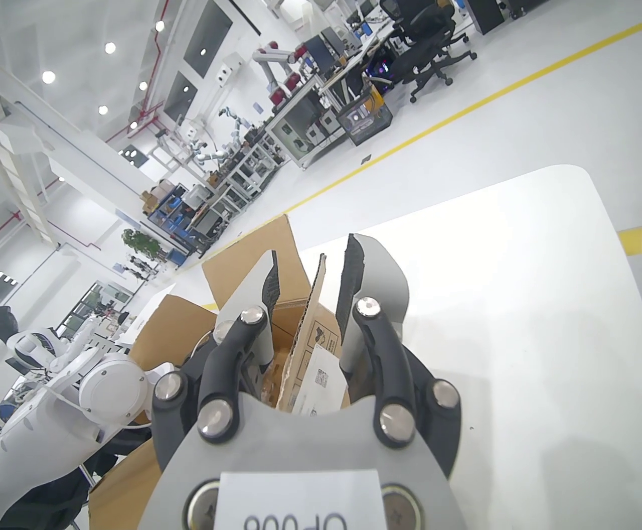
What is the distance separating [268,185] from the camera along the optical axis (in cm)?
493.6

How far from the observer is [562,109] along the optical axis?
1.14 m

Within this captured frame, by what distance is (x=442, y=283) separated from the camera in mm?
383

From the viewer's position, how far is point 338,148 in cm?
324.2

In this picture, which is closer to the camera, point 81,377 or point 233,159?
point 81,377

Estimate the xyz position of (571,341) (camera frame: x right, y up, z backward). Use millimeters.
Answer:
(271, -86, -234)

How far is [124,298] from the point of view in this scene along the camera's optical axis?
19.547ft

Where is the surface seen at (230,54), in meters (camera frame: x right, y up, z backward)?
(-1.998, 4.859, -5.475)

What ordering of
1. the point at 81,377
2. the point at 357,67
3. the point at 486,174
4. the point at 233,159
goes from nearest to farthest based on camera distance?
the point at 81,377 → the point at 486,174 → the point at 357,67 → the point at 233,159

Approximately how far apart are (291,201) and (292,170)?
50.64 inches

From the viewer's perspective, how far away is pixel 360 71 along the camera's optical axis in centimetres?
279.8

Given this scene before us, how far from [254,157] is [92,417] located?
552.2 centimetres

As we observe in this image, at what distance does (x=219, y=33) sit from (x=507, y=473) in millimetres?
8001

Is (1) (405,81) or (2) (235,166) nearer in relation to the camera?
(1) (405,81)

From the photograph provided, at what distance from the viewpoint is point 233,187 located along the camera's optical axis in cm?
485.5

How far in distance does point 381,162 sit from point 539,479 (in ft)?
7.43

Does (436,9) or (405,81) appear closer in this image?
(436,9)

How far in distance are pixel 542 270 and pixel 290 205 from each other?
3.04 m

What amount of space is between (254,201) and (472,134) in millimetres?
4106

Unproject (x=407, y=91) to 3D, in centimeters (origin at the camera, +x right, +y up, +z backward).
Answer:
(111.5, 202.9, -281.0)

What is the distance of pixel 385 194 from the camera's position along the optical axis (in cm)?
179.1

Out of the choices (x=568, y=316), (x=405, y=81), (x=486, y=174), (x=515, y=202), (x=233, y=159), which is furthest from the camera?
(x=233, y=159)

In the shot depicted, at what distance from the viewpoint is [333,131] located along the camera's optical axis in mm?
3186
